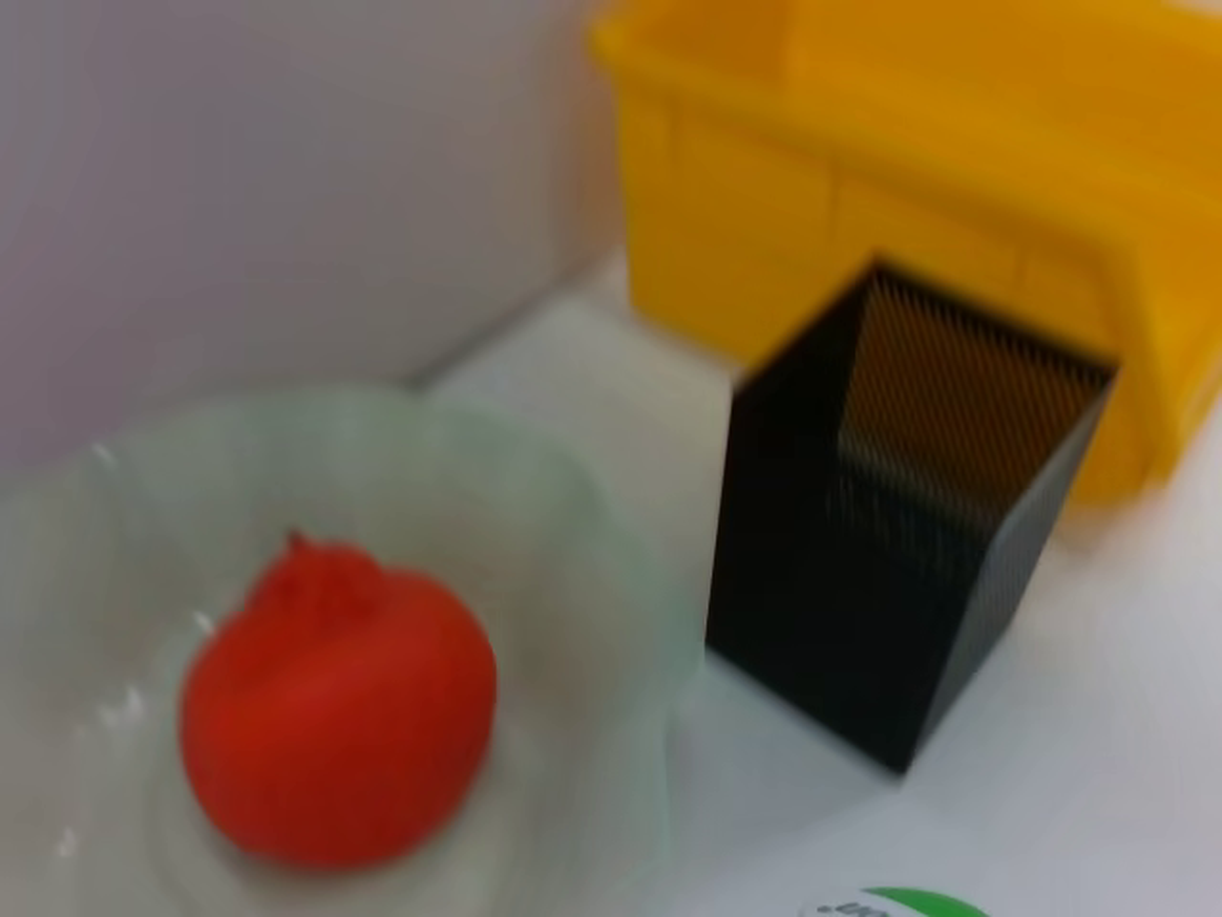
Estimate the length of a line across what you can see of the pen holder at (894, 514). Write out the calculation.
Physical size ≈ 12.9 cm
Edges: (788, 701), (962, 302)
Apparent size = √((962 − 788)² + (701 − 302)²) = 435 px
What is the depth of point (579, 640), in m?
0.361
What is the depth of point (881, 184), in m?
0.366
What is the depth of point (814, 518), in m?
0.304
